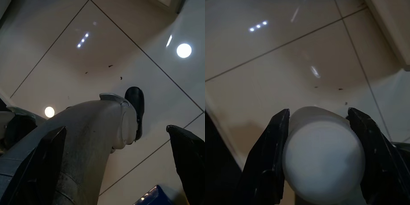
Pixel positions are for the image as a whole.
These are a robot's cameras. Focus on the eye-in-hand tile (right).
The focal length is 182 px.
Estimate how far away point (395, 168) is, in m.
0.064
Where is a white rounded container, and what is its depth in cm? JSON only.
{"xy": [322, 160], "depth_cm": 7.4}
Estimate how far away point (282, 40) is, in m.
0.633
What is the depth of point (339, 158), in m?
0.074
